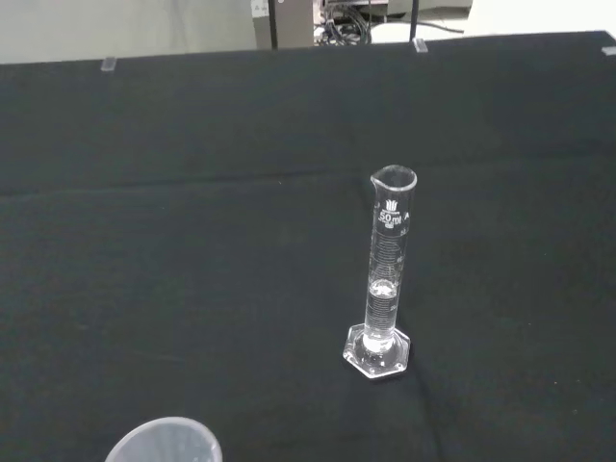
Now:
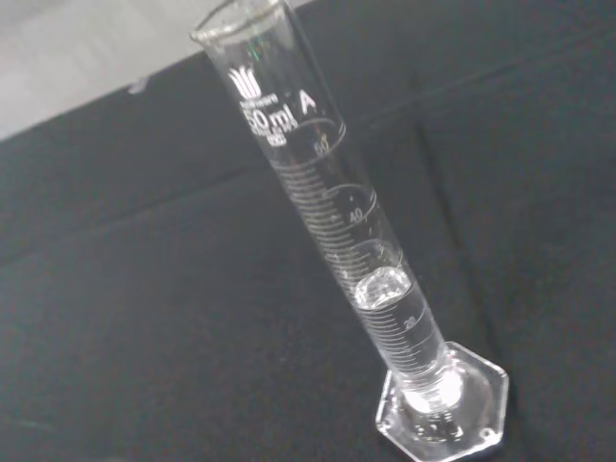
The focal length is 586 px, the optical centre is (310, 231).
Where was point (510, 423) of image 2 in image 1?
[409, 362]
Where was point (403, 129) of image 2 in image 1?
[350, 183]
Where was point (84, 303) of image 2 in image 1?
[110, 247]
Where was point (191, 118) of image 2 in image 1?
[174, 115]
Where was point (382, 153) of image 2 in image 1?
[336, 196]
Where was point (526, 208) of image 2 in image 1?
[422, 256]
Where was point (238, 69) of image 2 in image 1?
[391, 200]
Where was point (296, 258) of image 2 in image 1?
[283, 252]
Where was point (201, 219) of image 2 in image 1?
[202, 206]
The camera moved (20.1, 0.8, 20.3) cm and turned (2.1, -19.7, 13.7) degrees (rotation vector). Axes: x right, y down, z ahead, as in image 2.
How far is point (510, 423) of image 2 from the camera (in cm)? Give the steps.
Same point in image 1: (409, 362)
Lens distortion: small
Without the rotation = (409, 362) rotated by (-2.1, 19.7, -13.7) degrees = (676, 347)
Shift in x = 676 − 510 = 166 px
Pixels from centre = 676 − 310 = 366 px
Depth = (focal length × move right − pixels from centre × move ahead) ÷ shift = (586 × 20.1 − 366 × 20.3) ÷ 166 = (11778.6 − 7429.8) ÷ 166 = 4348.8 ÷ 166 = 26.2 cm
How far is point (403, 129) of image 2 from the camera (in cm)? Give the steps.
Same point in image 1: (350, 183)
Lens distortion: small
Without the rotation = (350, 183) rotated by (-2.1, 19.7, -13.7) degrees = (552, 167)
Shift in x = 552 − 403 = 149 px
Pixels from centre = 552 − 310 = 242 px
Depth = (focal length × move right − pixels from centre × move ahead) ÷ shift = (586 × 20.1 − 242 × 20.3) ÷ 149 = (11778.6 − 4912.6) ÷ 149 = 6866 ÷ 149 = 46.1 cm
